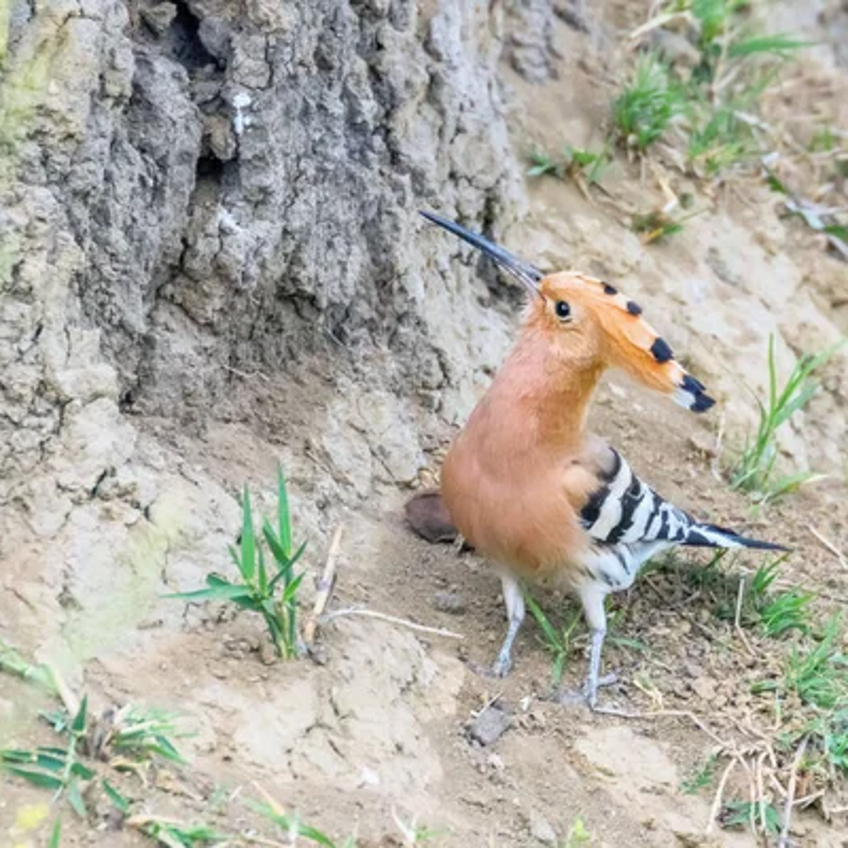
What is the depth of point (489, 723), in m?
8.562
